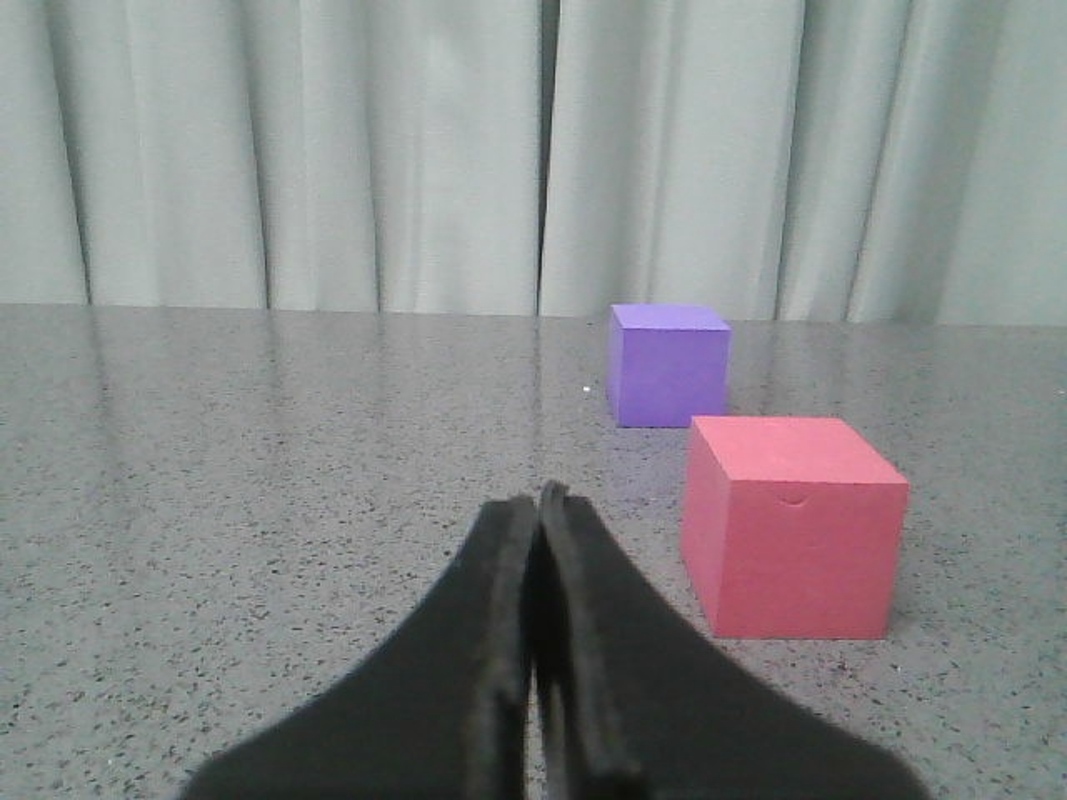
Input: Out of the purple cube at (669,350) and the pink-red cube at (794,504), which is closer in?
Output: pink-red cube
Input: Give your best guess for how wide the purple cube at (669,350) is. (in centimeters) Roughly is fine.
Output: 7
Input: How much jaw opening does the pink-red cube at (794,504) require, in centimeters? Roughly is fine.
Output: 8
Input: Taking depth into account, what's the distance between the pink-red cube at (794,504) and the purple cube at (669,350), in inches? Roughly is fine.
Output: 8
